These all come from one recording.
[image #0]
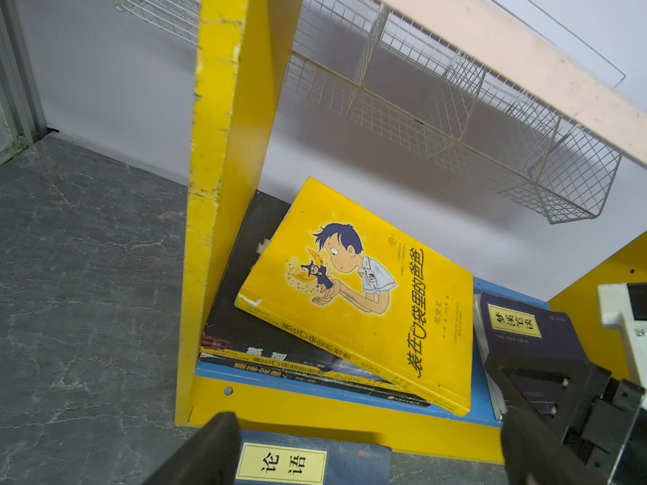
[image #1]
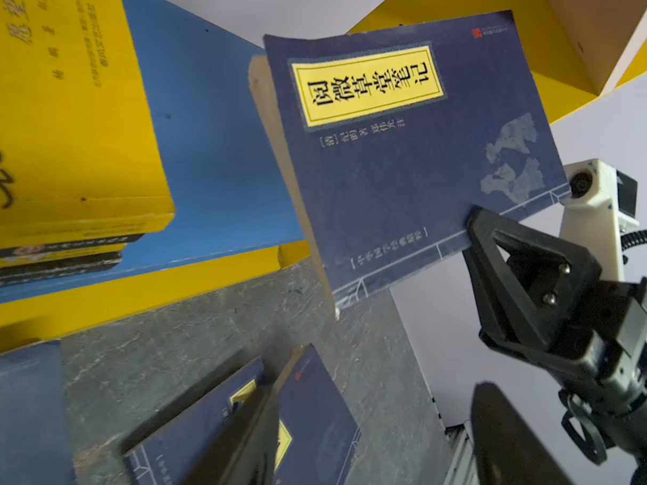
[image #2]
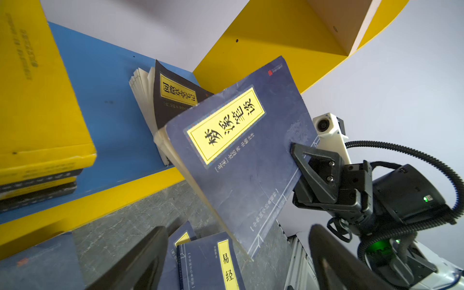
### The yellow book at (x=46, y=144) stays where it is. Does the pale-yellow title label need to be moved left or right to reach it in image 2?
left

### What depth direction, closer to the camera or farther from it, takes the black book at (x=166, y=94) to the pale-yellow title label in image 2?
closer

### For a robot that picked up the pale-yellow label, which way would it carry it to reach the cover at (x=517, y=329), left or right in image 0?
right

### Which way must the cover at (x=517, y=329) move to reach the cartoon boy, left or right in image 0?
left

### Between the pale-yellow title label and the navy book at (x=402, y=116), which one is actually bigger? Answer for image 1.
navy book

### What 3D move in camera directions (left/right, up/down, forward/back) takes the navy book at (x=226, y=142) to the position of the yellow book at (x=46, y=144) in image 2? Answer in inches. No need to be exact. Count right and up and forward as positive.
-4, 0, -2

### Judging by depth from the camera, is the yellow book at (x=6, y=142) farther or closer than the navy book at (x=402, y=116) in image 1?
closer

